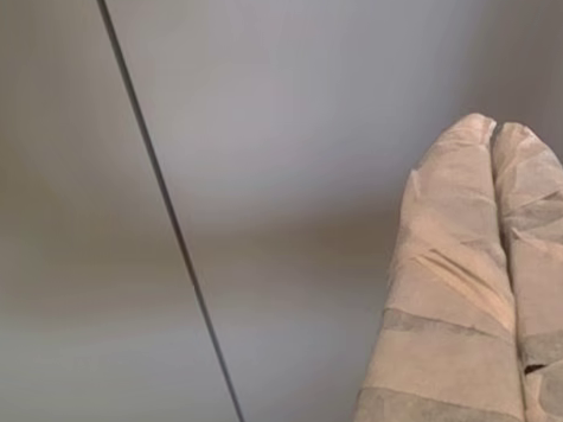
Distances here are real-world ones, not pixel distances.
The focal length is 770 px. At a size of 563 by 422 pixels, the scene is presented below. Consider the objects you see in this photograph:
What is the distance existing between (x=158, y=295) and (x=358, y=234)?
15.2cm

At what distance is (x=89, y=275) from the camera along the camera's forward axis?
0.565 m

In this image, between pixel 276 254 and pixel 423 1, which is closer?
pixel 423 1

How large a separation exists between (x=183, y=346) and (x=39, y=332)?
10.6 centimetres

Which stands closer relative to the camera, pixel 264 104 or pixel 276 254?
pixel 264 104

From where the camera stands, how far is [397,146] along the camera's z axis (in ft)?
1.717

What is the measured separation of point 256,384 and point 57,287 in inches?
8.32

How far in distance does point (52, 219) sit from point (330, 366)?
29.2cm

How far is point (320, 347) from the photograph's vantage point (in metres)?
0.679

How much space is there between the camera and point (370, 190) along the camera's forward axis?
55.0 cm

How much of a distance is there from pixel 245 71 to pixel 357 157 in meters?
0.105

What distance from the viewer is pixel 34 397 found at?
654 millimetres

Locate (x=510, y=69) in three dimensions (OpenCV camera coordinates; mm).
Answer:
(148, -93, 491)

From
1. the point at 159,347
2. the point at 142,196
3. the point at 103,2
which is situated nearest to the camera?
the point at 103,2

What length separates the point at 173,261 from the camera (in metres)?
0.568

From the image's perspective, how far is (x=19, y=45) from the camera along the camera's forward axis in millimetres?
431

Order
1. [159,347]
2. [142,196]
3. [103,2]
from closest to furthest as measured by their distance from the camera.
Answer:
[103,2], [142,196], [159,347]

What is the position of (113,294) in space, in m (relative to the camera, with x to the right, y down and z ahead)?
(-0.118, 0.059, 0.584)

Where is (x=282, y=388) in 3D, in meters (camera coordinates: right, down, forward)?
(0.002, 0.159, 0.712)

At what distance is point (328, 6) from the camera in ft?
1.439

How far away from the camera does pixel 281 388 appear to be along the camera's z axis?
2.335ft

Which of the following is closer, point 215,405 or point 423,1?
point 423,1

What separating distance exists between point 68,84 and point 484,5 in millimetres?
242
